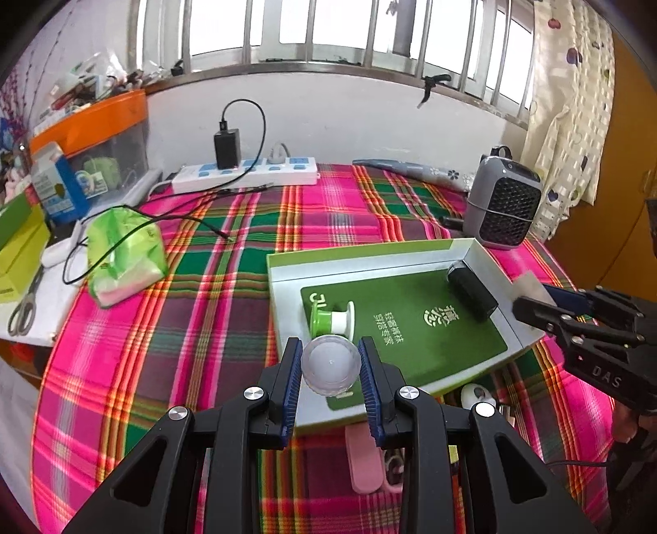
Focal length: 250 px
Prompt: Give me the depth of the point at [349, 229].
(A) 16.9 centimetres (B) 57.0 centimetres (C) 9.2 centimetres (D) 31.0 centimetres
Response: D

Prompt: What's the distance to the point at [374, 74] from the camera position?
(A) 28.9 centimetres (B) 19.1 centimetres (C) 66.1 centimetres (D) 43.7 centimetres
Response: D

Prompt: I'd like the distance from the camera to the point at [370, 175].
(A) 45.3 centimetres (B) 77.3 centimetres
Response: A

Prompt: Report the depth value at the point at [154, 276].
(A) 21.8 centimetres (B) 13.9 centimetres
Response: A

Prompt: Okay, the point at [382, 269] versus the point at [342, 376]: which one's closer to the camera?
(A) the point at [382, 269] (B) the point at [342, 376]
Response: B

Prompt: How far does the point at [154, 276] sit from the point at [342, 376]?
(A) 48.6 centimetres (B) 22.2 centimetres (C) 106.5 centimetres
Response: B

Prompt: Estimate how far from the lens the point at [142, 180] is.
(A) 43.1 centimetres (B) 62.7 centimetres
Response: A

